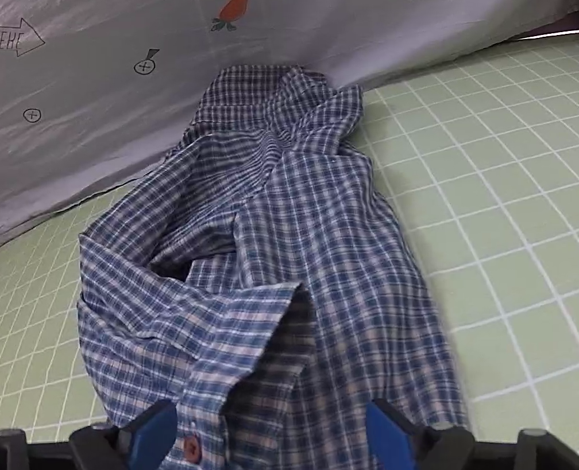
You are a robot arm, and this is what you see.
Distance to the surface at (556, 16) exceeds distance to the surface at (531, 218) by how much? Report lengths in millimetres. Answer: 182 mm
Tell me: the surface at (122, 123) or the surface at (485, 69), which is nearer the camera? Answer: the surface at (485, 69)
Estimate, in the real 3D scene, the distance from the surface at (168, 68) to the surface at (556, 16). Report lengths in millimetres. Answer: 537 mm
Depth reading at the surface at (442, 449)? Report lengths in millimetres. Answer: 77 mm
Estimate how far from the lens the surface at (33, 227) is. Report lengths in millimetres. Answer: 639 mm
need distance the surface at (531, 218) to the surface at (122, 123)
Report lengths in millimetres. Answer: 524 mm
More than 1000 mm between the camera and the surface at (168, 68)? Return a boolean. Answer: false
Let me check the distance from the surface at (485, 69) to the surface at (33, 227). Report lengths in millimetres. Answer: 721 mm
